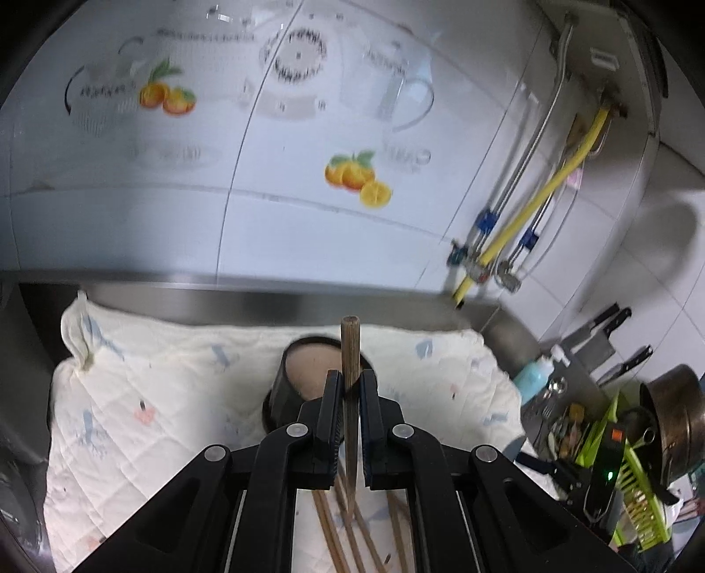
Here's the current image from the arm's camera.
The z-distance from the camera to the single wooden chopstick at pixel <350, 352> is 112 mm.
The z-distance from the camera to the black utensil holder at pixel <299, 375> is 278 mm.
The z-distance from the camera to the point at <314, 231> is 332 mm.
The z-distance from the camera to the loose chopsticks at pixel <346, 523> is 231 mm.
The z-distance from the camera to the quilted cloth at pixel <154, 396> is 254 mm.
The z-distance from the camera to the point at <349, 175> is 297 mm.
